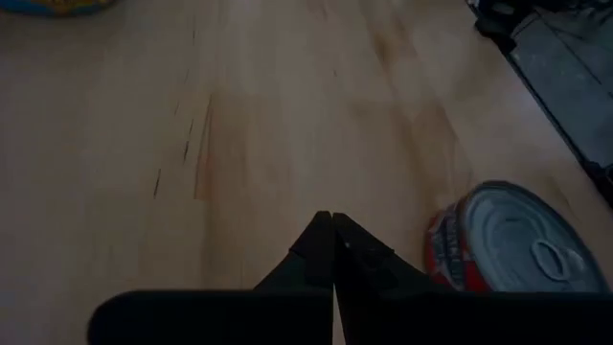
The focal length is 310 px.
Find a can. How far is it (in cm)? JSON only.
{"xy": [505, 245], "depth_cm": 14.7}
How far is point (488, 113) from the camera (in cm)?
28.1
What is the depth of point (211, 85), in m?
0.180
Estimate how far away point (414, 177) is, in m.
0.198
